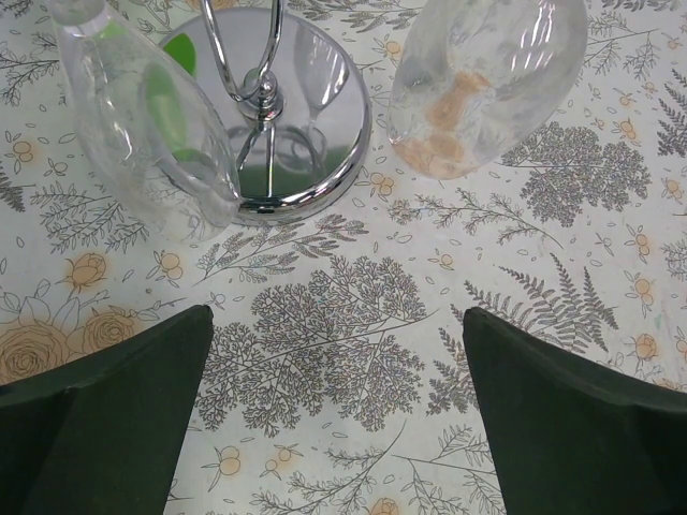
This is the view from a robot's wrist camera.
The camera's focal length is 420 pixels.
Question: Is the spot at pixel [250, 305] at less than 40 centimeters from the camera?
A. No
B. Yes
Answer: B.

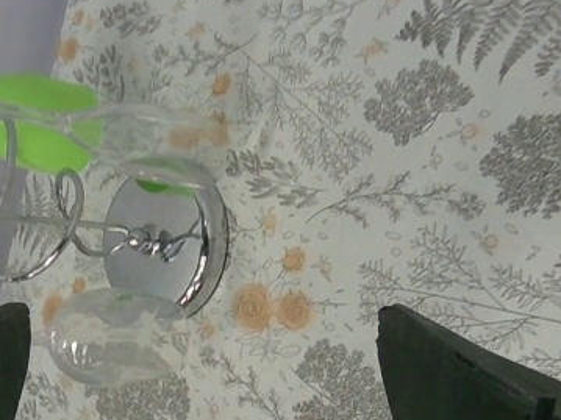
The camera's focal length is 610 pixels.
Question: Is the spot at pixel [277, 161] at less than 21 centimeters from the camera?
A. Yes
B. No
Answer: B.

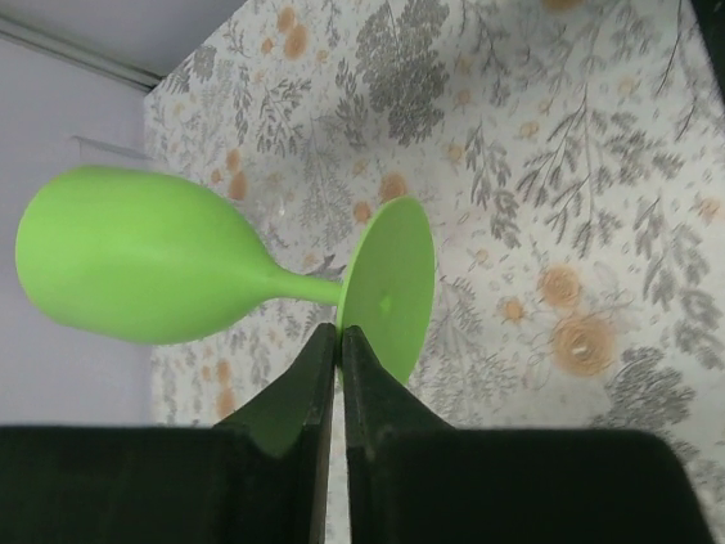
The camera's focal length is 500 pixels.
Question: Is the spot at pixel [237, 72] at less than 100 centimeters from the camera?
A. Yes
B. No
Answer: A.

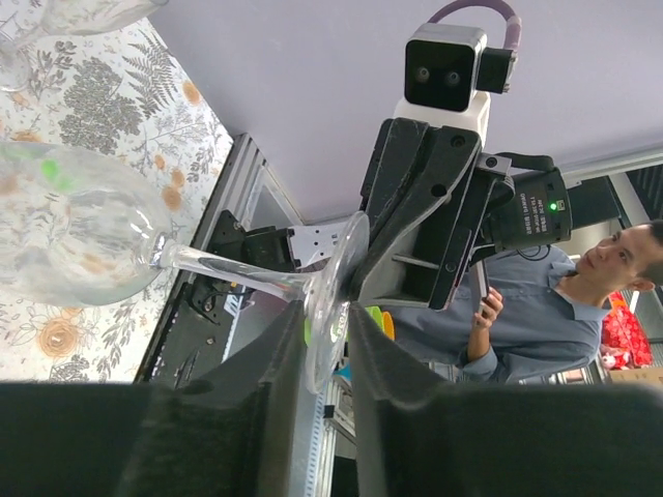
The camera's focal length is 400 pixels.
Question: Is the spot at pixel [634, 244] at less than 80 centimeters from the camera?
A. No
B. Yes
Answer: A.

